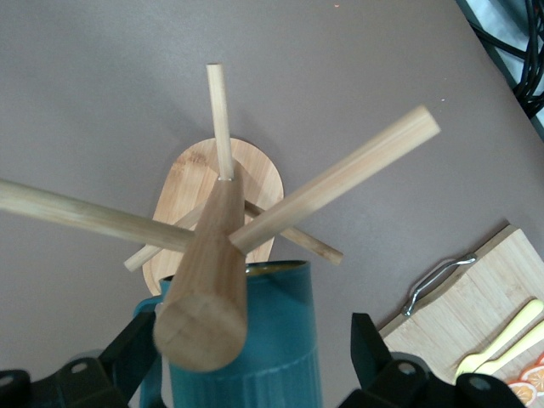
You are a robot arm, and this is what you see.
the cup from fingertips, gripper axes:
Right by 1.1 centimeters, down by 0.1 centimeters, back by 3.3 centimeters.
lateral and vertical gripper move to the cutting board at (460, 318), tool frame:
Right by 25.2 centimeters, down by 10.5 centimeters.
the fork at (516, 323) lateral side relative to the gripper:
Right.
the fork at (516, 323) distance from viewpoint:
43.0 centimeters.
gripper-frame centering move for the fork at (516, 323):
Right by 32.8 centimeters, down by 11.3 centimeters.
